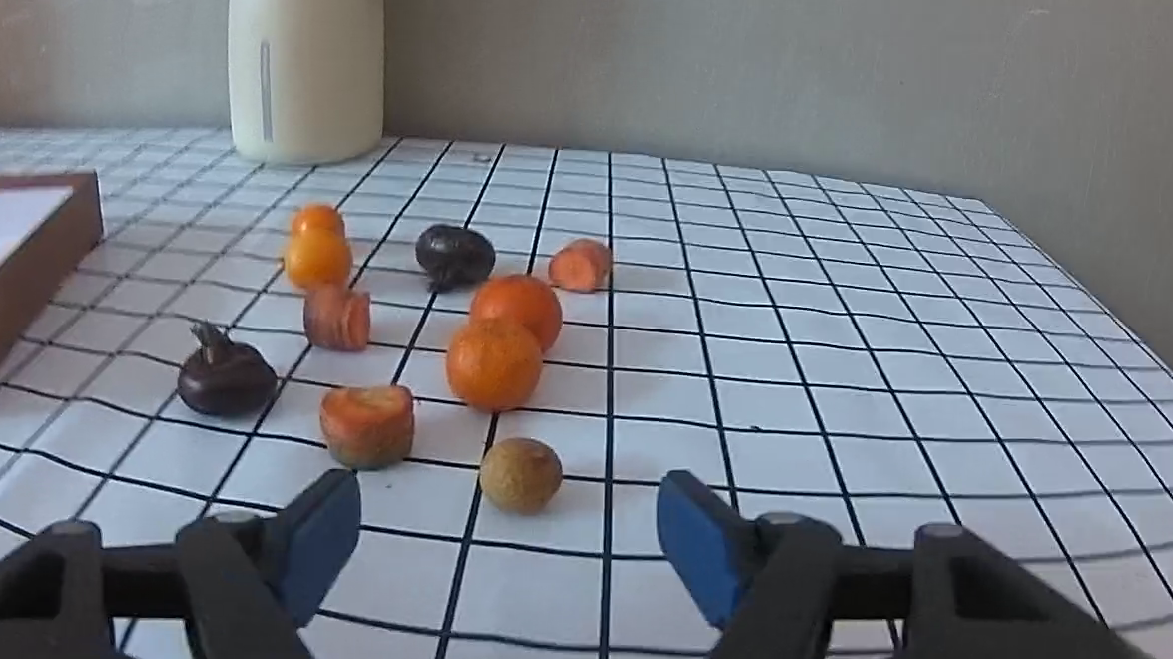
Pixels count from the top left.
An arrow in the image starts at the cream thermos jug and ends at the orange near (494,357). Ignoring vertical movement, which way does it point, right or left?
[1] right
[2] left
1
Reading the scene right to left like a line of text, which comes first, the orange near (494,357) or the cream thermos jug?
[1] the orange
[2] the cream thermos jug
1
Should the photographer's focus distance for the cream thermos jug be set nearer or farther compared with that for the orange near (494,357)?
[1] farther
[2] nearer
1
